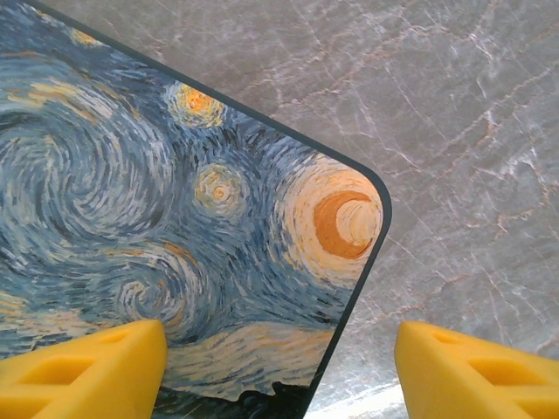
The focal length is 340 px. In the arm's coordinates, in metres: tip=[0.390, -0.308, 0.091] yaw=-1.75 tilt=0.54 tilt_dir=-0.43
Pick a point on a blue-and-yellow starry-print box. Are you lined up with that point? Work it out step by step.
Blue-and-yellow starry-print box: pixel (175, 218)
Spot straight below the gripper: (278, 335)
Error right in the picture: about -0.028 m
Error up in the picture: about 0.032 m
Picture right, in the arm's axes = (cos(yaw), sin(yaw)) = (cos(-1.75), sin(-1.75)) = (-0.178, -0.984)
Picture up, in the arm's axes = (-sin(yaw), cos(yaw)) = (0.984, -0.178)
Move = error right * picture right + error up * picture up = -0.028 * (-0.178, -0.984) + 0.032 * (0.984, -0.178) = (0.036, 0.022) m
Goal = tip + move = (0.390, -0.308) + (0.036, 0.022) = (0.426, -0.286) m
Distance to move = sqrt(0.036^2 + 0.022^2) = 0.042 m
Lined up (within 0.02 m)? 0.042 >= 0.02, so no
